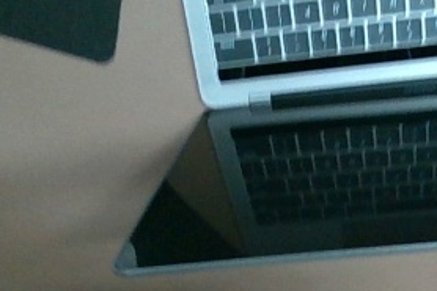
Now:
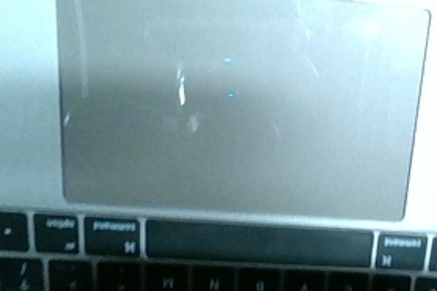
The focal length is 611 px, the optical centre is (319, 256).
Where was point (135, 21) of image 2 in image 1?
out of view
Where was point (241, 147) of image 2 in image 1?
out of view
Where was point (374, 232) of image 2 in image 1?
out of view
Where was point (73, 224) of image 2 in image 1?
out of view
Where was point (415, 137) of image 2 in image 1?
out of view
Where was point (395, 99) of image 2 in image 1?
out of view
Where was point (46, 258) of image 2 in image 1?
out of view
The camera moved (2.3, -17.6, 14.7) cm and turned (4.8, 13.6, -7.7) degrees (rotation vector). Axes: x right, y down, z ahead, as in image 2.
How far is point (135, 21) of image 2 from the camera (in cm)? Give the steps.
Match in image 1: out of view, so can't triangulate
Depth by eye ≈ 21.7 cm
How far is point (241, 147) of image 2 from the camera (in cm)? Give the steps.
Match in image 1: out of view, so can't triangulate
Depth by eye ≈ 23.6 cm
